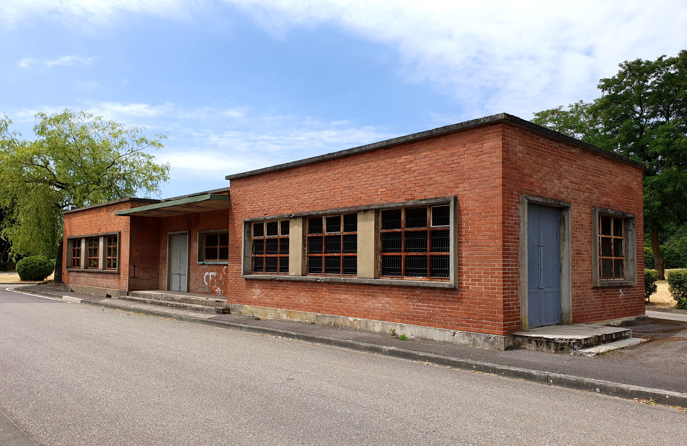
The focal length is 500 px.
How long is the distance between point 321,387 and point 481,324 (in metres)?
3.67

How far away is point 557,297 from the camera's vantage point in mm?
10102

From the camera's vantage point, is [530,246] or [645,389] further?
[530,246]

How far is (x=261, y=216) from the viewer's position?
13.7 meters

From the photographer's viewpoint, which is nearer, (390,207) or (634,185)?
(390,207)

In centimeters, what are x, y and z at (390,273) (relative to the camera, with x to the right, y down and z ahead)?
(99, 107, 1055)

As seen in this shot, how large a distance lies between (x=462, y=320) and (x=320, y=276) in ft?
13.4

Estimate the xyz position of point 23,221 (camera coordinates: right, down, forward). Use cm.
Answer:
(-1775, -7, 2784)

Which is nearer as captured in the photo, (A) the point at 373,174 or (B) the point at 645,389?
(B) the point at 645,389

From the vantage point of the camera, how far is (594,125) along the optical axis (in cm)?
3403

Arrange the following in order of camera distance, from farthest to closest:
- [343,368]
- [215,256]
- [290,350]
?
[215,256], [290,350], [343,368]

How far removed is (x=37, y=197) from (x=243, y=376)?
86.4ft

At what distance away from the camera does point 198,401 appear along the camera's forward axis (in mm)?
5520

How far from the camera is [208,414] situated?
16.6ft

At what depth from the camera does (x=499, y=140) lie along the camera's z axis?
28.4 ft

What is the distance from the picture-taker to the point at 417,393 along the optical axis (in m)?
6.07

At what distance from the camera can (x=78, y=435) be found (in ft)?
14.7

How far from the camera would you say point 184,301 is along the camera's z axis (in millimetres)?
16547

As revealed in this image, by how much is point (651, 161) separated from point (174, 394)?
29.9 m

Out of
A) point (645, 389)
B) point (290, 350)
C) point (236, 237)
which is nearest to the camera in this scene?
point (645, 389)

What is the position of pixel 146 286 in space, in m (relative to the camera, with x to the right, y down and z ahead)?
(-7.98, 2.58, 20.36)

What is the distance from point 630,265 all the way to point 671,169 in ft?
58.0

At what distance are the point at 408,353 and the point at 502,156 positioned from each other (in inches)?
147
